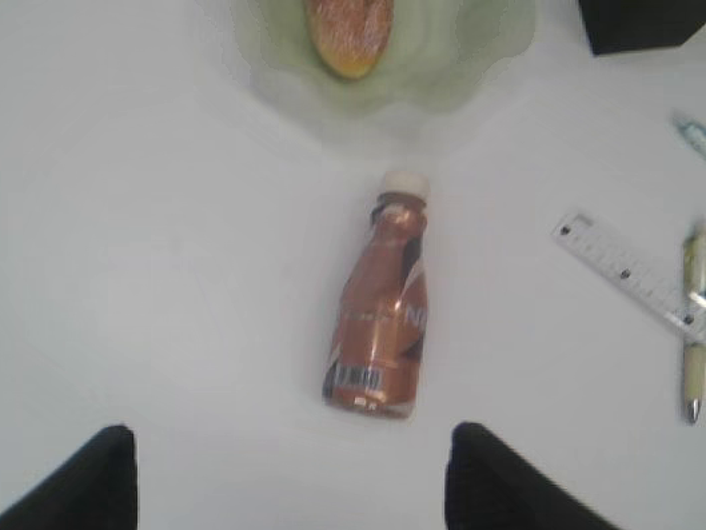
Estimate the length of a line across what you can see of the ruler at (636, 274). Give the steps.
Real size ~ 2.9 cm
Edges: (624, 292), (647, 260)
Size in the image = sqrt((647 - 624)**2 + (292 - 260)**2) = 39 px
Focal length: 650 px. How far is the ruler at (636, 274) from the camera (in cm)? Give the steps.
Distance from the camera = focal length * real size / size in the image = 650 * 2.9 / 39 = 48.3 cm
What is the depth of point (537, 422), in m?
0.44
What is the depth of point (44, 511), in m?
0.09
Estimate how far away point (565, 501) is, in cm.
9.1
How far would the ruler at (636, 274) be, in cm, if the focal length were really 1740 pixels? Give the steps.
Distance from the camera = focal length * real size / size in the image = 1740 * 2.9 / 39 = 129.4 cm
